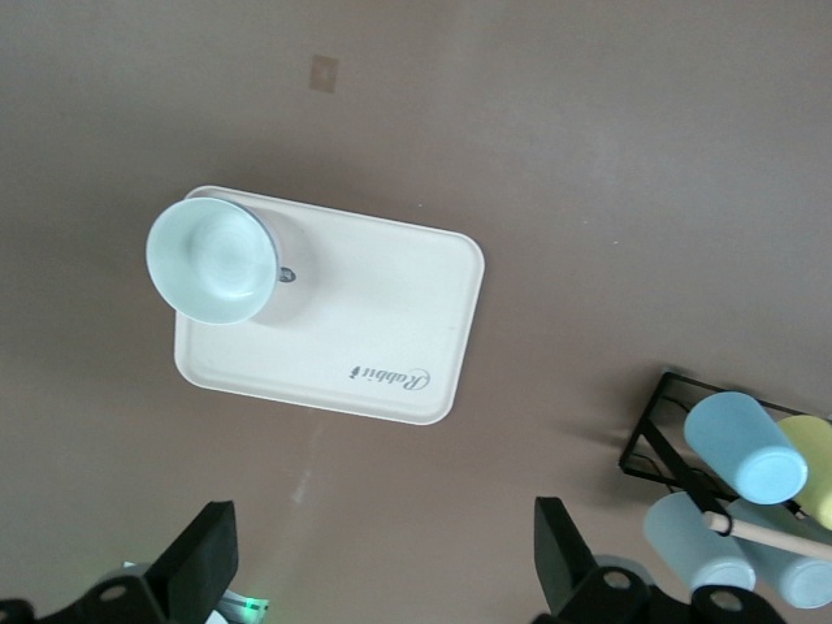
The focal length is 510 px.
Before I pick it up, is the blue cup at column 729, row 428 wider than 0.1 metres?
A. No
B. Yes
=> A
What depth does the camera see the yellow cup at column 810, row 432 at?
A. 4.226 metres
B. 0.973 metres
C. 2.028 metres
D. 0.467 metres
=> D
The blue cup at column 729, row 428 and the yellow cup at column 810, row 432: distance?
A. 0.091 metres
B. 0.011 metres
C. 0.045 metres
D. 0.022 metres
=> A
